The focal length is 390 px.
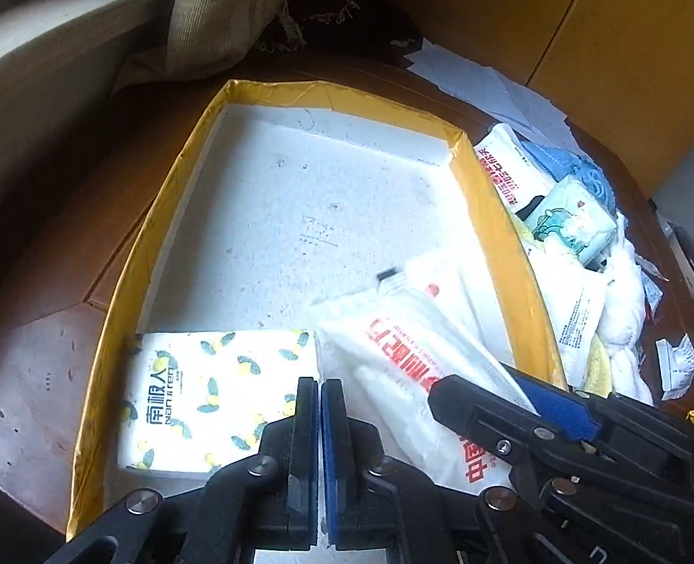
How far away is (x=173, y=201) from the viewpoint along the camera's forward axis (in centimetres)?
18.1

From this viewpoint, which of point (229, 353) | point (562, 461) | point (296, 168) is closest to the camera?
point (562, 461)

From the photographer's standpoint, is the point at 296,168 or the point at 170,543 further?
the point at 296,168

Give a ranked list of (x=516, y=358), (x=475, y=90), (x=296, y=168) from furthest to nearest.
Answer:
(x=475, y=90)
(x=296, y=168)
(x=516, y=358)

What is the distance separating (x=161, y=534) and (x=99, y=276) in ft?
0.499

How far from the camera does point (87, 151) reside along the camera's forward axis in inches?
8.38

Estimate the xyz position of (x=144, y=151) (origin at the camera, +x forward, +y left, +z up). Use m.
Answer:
(0.228, 0.138, 0.091)

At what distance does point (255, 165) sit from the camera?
0.243 metres

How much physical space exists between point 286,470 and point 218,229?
15.4 centimetres

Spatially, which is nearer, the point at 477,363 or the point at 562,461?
the point at 562,461

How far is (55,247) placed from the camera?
0.545 feet

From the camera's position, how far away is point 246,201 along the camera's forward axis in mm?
222

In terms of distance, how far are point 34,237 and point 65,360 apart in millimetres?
85

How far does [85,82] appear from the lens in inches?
8.43

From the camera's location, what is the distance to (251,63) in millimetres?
349

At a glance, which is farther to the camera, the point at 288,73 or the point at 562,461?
the point at 288,73

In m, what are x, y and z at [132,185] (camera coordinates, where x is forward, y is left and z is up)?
(0.208, 0.133, 0.061)

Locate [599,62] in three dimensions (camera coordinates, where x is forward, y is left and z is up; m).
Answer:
(0.542, -0.509, 0.428)

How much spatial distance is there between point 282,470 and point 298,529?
16 millimetres

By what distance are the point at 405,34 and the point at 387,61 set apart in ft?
0.526

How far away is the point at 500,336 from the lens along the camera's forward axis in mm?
202

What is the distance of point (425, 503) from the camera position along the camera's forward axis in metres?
0.067

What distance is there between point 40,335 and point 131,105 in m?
0.211
